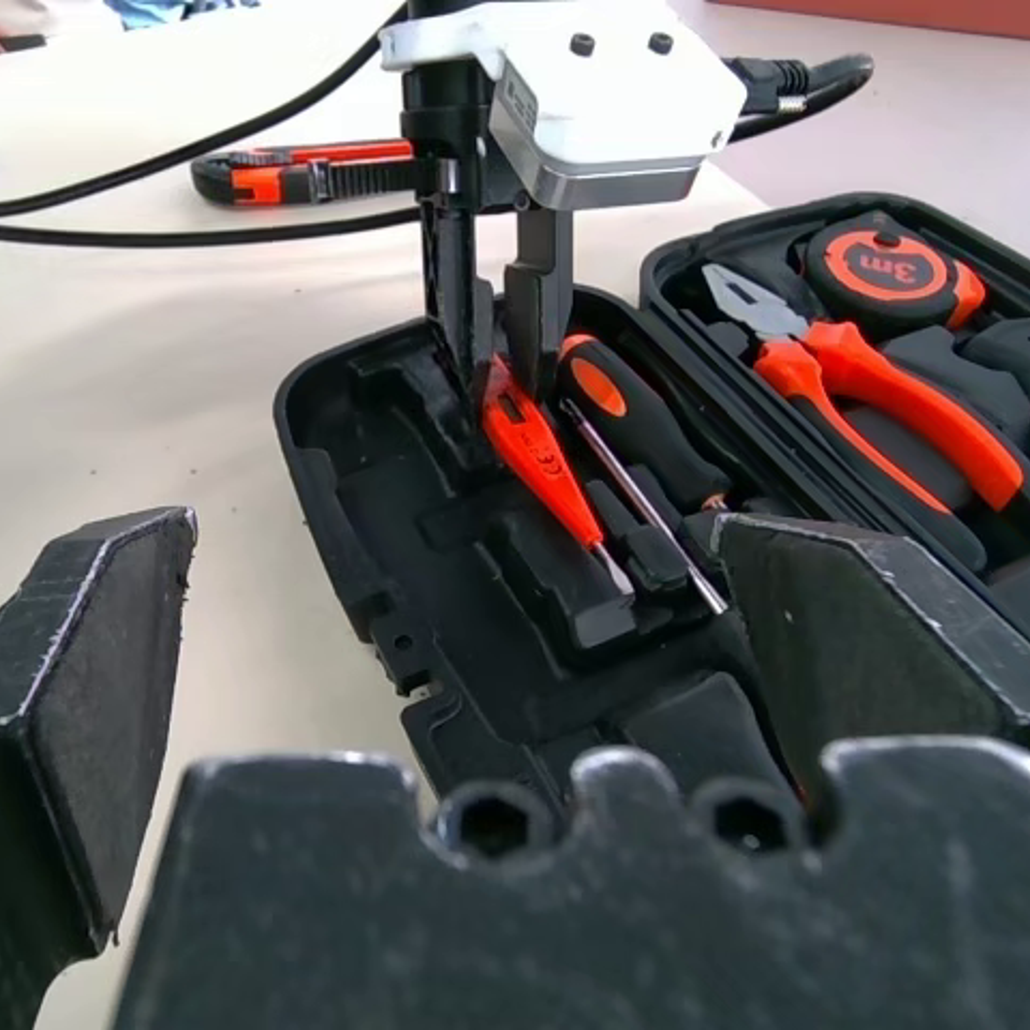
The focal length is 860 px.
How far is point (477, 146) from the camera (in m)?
0.220
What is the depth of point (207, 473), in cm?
30.5
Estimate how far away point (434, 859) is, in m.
0.048
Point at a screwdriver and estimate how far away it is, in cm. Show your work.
Pixel: (597, 380)
Endpoints: (614, 449), (666, 405)
Span in the image = √((666 − 614)² + (449 − 405)²) = 68 px
Real span ≈ 2.3 cm
Distance from the camera = focal length × real span ÷ span in the image = 860 × 2.3 ÷ 68 = 29.1 cm
